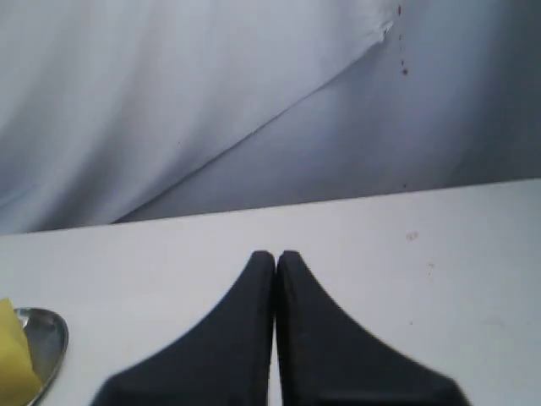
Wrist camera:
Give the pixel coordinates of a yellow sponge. (x=13, y=359)
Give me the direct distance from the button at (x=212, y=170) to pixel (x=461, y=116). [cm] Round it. There isn't a button in this view.
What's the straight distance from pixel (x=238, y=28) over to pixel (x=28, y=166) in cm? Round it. 49 centimetres
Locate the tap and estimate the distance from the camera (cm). I don't see any tap in this image.
